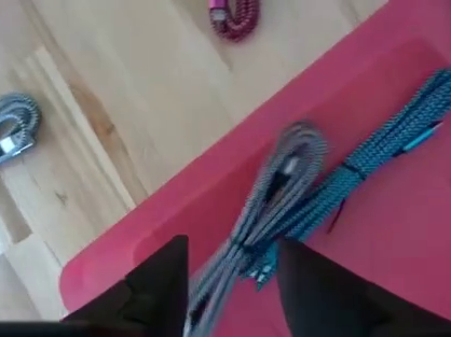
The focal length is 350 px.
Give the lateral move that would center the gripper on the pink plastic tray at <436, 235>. Roughly 5.2 in to the right.
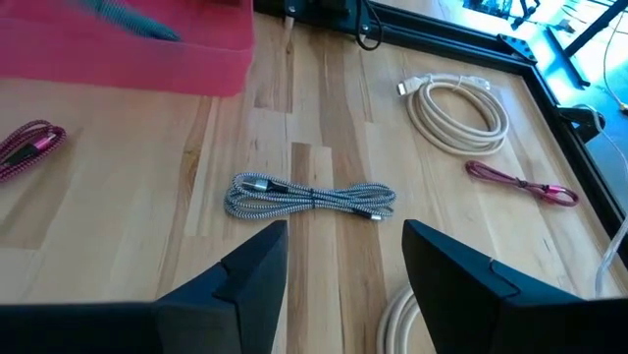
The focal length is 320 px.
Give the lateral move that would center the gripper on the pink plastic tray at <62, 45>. Roughly 9.2 in to the left.
